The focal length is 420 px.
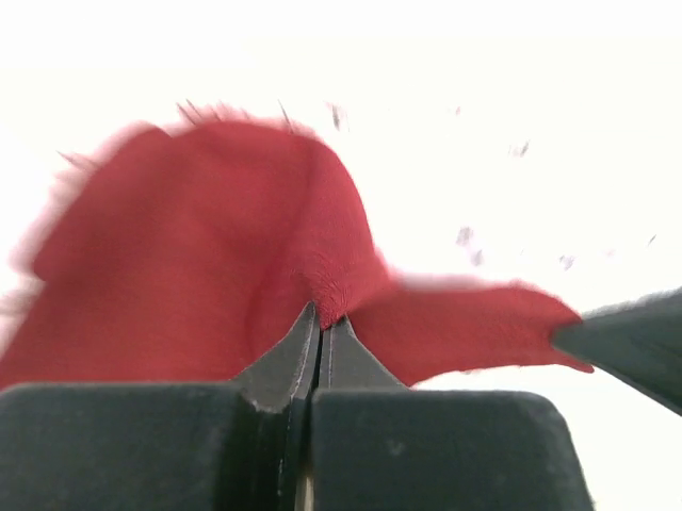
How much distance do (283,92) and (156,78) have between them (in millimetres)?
87

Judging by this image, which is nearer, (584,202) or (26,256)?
(26,256)

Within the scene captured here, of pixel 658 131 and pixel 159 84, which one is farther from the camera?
pixel 658 131

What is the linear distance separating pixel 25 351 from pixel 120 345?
6.0cm

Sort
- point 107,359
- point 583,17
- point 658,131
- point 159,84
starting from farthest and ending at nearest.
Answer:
point 658,131 > point 583,17 > point 159,84 > point 107,359

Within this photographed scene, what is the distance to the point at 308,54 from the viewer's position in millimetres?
303

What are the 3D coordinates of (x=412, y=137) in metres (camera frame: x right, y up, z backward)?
(0.054, 0.095, -0.323)

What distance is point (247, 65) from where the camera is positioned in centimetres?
29.5

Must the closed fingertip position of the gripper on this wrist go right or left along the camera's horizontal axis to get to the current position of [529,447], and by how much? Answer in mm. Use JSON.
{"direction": "right", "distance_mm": 20}

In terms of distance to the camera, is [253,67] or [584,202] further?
[584,202]

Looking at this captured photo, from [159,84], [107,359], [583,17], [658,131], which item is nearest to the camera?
[107,359]

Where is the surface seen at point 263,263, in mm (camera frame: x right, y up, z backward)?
(-52, -2, -273)

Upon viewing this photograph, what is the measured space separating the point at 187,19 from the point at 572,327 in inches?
12.44

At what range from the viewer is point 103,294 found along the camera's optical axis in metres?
0.27

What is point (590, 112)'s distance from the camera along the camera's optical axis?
35.4cm

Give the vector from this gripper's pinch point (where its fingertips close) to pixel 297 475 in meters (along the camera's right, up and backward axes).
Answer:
(-0.001, -0.013, 0.087)

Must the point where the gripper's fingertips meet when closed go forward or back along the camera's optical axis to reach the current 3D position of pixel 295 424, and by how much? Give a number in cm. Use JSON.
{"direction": "back", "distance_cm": 10.5}

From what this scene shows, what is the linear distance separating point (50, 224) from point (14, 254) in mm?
33

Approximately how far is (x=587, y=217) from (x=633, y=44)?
0.16m

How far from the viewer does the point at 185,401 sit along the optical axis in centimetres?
3.3

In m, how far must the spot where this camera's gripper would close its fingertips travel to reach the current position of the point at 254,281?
0.14

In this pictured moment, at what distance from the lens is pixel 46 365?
0.850ft

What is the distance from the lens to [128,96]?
28.1cm

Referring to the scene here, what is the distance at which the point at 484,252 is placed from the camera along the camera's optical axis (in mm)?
342

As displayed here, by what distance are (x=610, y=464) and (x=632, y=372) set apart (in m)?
0.23

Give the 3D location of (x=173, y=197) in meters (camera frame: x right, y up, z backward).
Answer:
(-0.114, 0.042, -0.277)

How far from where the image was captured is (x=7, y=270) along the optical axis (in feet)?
0.90
